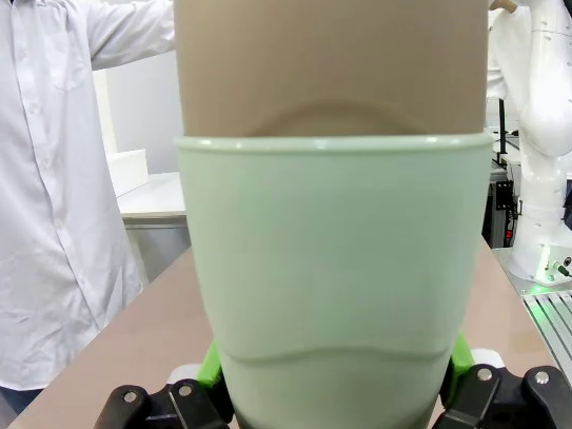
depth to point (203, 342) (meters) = 0.47
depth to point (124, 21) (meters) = 0.60
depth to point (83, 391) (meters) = 0.38
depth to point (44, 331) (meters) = 0.55
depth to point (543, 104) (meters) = 0.60
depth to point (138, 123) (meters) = 2.06
